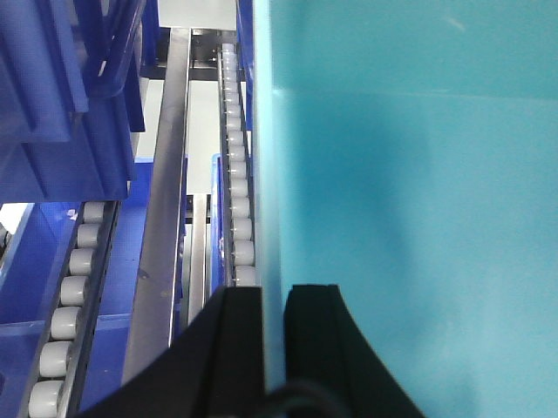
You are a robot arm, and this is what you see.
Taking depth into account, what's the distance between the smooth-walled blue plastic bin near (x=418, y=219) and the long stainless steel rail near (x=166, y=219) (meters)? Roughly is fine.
0.34
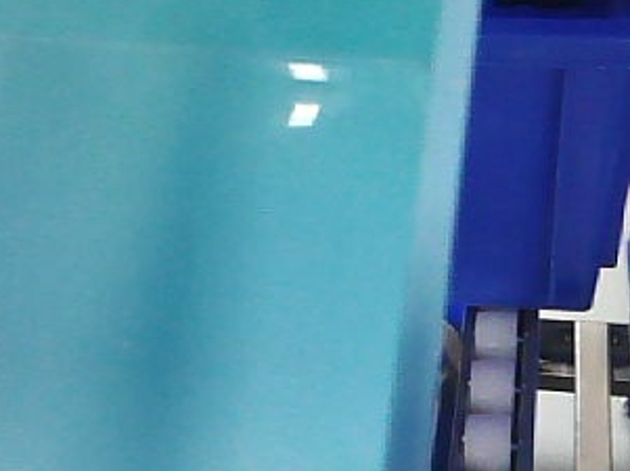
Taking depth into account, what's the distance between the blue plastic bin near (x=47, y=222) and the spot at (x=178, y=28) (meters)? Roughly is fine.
0.05
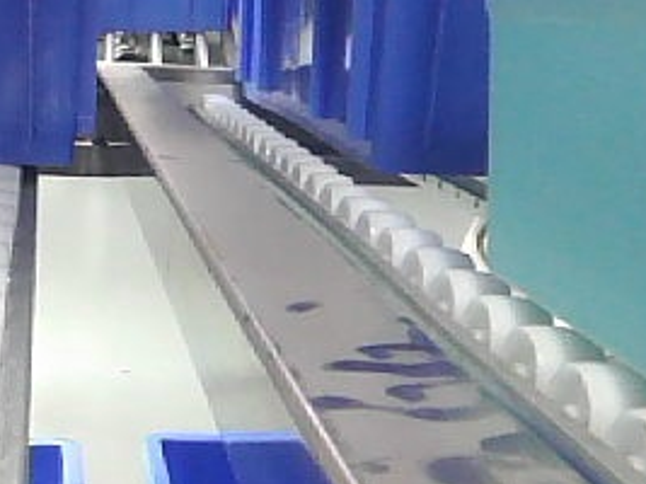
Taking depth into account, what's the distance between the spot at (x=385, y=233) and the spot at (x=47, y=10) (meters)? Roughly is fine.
0.22
